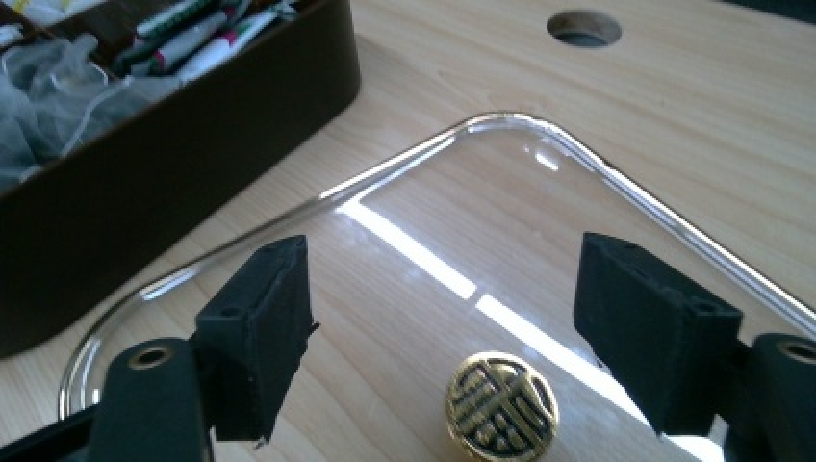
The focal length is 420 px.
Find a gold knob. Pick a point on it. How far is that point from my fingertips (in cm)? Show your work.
Where the fingertips would meet: at (440, 255), depth ≈ 11.2 cm
Gold knob: at (501, 403), depth ≈ 12.2 cm
Ahead = object depth − fingertip depth = 12.2 − 11.2 = 1.0 cm
Right of the fingertips ≈ 1.9 cm
Down from the fingertips ≈ 4.4 cm
Total distance = √(ahead² + right² + down²) = √(1.0² + 1.9² + 4.4²) = 4.9 cm
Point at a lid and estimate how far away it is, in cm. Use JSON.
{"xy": [539, 193], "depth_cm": 20.6}
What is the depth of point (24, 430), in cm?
15.3
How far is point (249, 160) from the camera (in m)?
0.209
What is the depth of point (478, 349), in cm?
16.3
